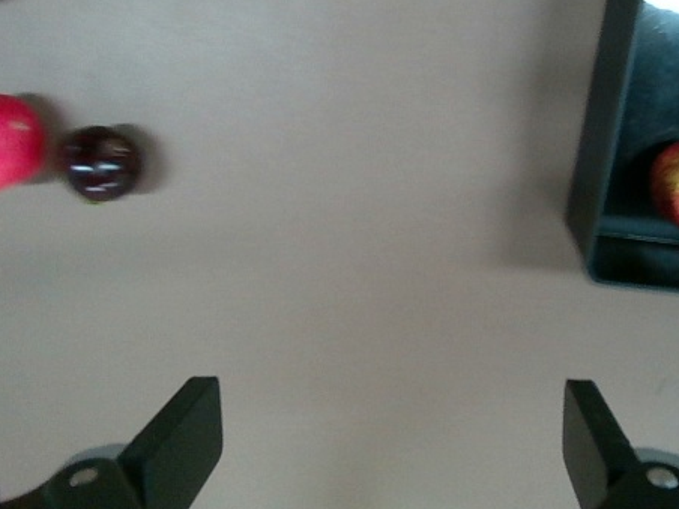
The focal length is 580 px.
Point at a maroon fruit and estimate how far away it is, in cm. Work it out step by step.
Pixel: (101, 162)
Opposite edges: (101, 126), (101, 201)
Size in pixels = 201 - 126 = 75 px
Physical size: about 5.8 cm
Depth = focal length * physical size / size in pixels = 580 * 5.8 / 75 = 44.9 cm
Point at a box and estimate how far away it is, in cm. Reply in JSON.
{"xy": [604, 123], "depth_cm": 41.6}
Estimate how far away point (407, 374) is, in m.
0.547
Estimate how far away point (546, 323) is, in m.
0.536
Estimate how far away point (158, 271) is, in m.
0.518
